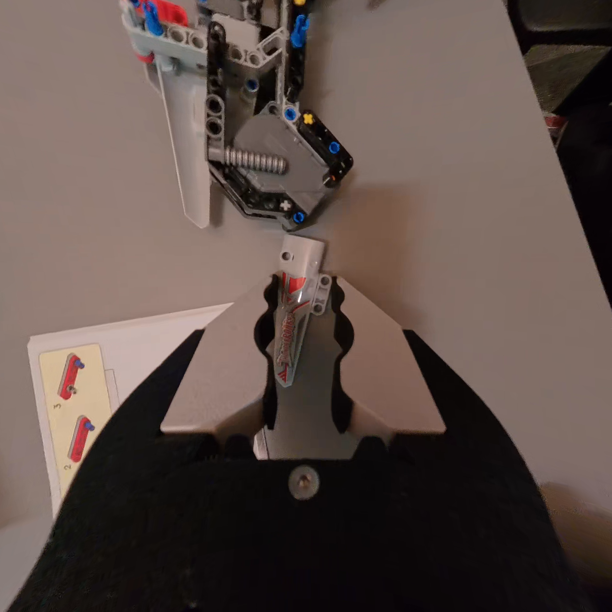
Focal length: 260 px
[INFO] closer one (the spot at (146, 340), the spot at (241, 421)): the spot at (241, 421)
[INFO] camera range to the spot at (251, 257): 0.155 m
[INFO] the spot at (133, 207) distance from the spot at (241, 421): 0.152 m
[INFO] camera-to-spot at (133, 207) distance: 0.154 m
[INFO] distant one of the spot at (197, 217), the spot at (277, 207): the spot at (197, 217)
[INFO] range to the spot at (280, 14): 0.118 m
